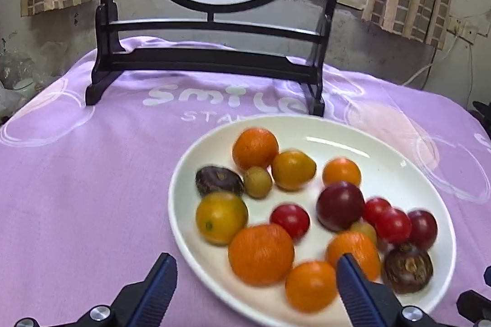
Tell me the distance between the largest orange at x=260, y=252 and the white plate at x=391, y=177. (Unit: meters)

~0.195 meters.

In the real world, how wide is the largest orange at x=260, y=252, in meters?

~0.043 meters.

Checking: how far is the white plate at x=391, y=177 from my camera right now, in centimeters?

~28.6 centimeters.

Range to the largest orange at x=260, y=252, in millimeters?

~171 millimeters.

